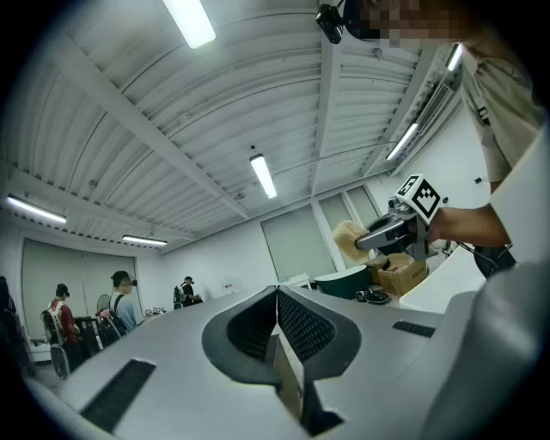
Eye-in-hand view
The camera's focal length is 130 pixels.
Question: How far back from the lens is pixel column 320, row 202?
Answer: 377.9 centimetres

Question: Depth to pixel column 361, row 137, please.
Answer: 209.7 centimetres

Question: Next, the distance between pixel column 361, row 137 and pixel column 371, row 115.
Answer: 55.4 centimetres

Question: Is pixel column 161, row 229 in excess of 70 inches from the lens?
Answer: Yes

